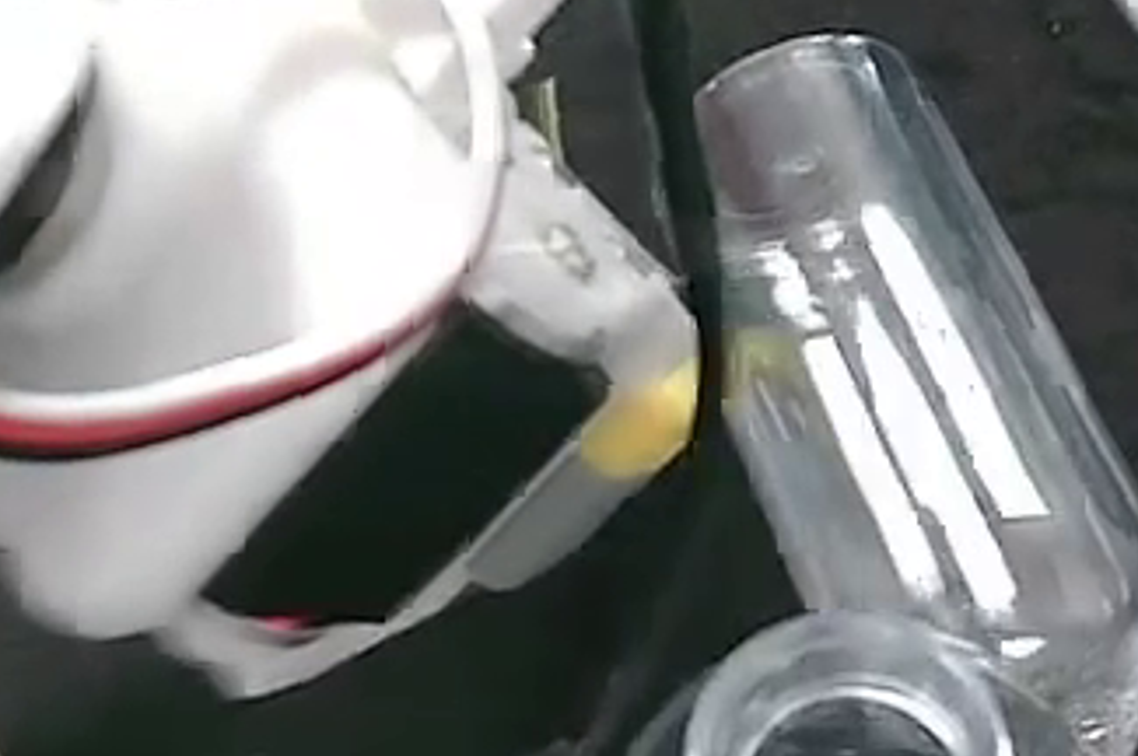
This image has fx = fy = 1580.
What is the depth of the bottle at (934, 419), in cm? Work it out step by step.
True span ≈ 4.5 cm
Edge pixels: (763, 507), (1066, 352)
Apparent span = √((1066 − 763)² + (507 − 352)²) = 340 px
Depth = focal length × true span ÷ apparent span = 1580 × 4.5 ÷ 340 = 20.9 cm
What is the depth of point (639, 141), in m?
0.269
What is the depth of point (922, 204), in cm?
21.5
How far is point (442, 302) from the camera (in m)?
0.111
